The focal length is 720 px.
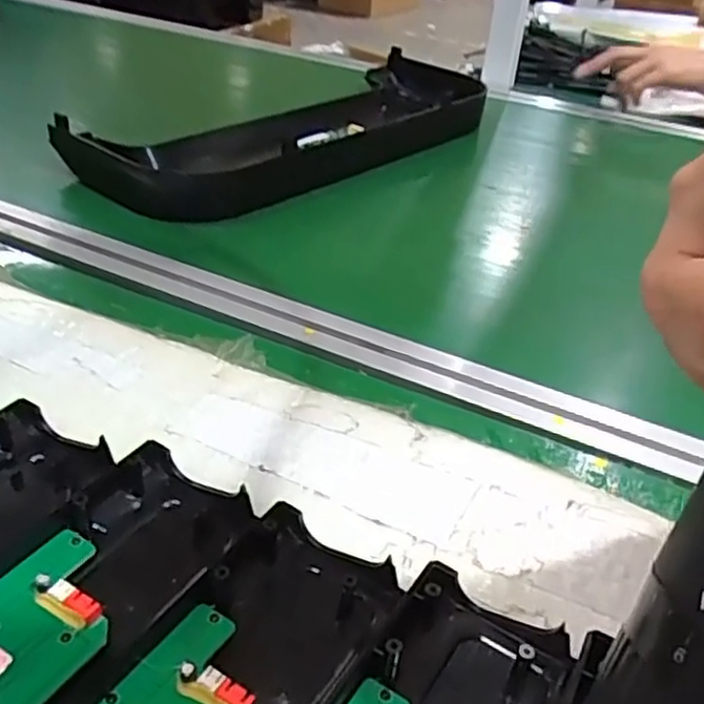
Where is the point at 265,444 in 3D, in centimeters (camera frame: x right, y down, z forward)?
(-4.5, 4.8, 37.3)

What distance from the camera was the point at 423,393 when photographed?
0.43 m

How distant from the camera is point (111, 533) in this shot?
31.8 cm

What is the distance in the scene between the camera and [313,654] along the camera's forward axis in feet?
0.92

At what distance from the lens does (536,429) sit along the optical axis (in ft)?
1.36

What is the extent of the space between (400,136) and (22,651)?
60.8cm

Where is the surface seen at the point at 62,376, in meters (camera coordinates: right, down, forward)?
(-0.162, 0.014, 0.405)

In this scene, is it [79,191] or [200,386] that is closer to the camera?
[200,386]

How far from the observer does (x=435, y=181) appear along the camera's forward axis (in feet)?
2.37

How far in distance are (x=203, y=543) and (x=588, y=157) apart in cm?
68.6

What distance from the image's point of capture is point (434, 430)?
394mm

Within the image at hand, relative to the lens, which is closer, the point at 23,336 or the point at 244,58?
the point at 23,336

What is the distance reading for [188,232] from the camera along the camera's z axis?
0.59m

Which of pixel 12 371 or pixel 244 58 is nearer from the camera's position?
pixel 12 371

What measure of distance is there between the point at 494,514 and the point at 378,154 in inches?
18.18

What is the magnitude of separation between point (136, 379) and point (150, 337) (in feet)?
0.15

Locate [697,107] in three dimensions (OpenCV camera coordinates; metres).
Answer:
(0.450, -0.319, 0.946)

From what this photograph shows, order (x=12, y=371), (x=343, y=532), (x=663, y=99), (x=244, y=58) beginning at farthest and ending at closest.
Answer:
(x=244, y=58)
(x=663, y=99)
(x=12, y=371)
(x=343, y=532)

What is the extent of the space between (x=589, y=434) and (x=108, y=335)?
29.2 cm

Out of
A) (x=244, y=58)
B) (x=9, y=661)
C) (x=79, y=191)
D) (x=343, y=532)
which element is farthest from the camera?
(x=244, y=58)

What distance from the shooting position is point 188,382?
0.41m

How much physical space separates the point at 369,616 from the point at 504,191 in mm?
514

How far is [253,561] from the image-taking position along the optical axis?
0.31m
